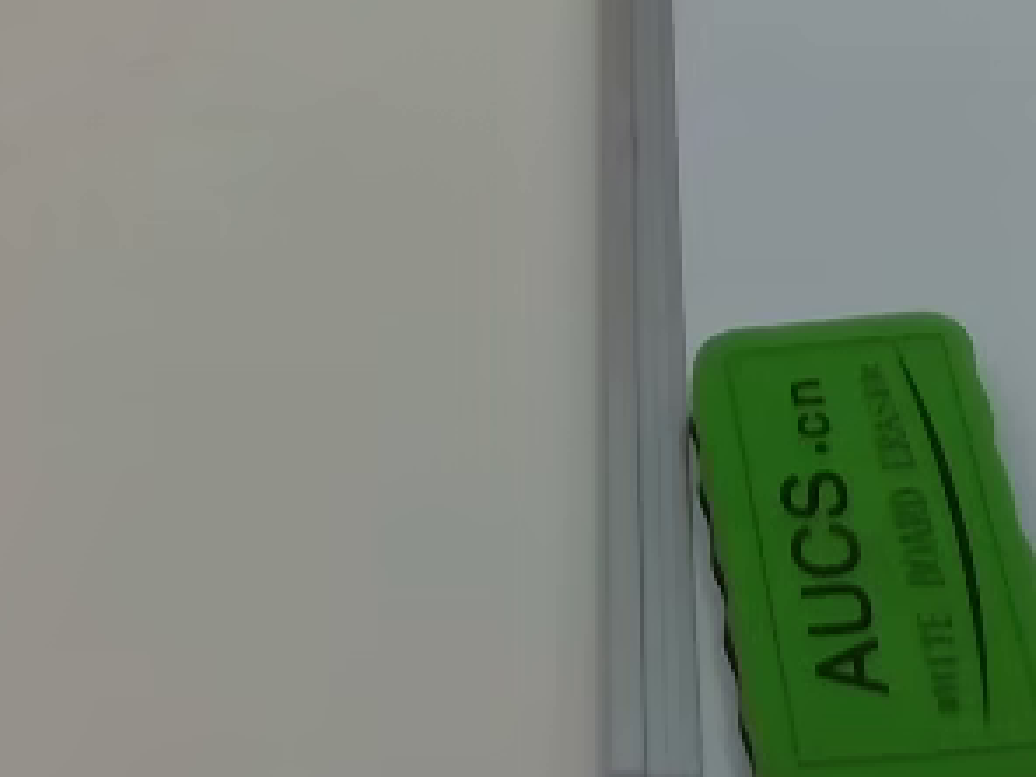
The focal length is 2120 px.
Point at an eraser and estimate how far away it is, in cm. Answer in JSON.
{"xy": [894, 645], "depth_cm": 36.8}
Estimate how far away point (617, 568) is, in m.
0.406
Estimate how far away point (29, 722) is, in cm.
38.5
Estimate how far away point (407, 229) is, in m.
0.459
